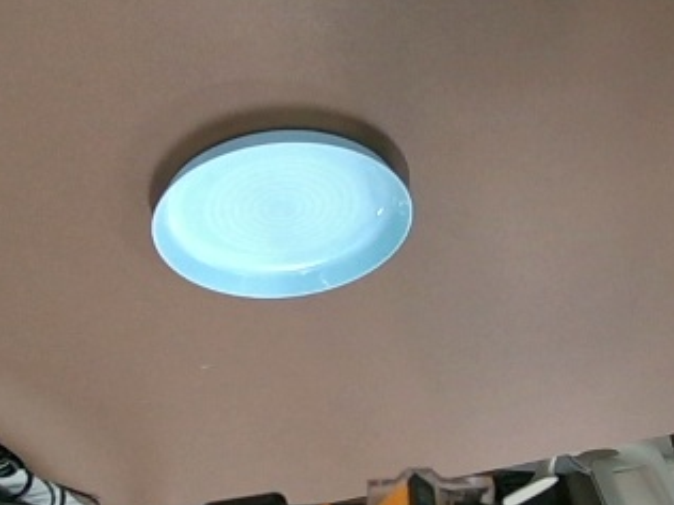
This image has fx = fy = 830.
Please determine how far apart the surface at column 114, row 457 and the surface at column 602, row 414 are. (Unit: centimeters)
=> 60.9 centimeters.
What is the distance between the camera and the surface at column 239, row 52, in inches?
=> 19.0 inches.
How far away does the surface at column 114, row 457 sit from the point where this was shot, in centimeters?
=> 94.0 centimeters.
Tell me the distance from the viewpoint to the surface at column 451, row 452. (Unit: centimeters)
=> 108.5 centimeters.
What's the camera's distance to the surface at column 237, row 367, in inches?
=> 31.6 inches.
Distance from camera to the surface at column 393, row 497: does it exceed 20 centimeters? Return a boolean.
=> False
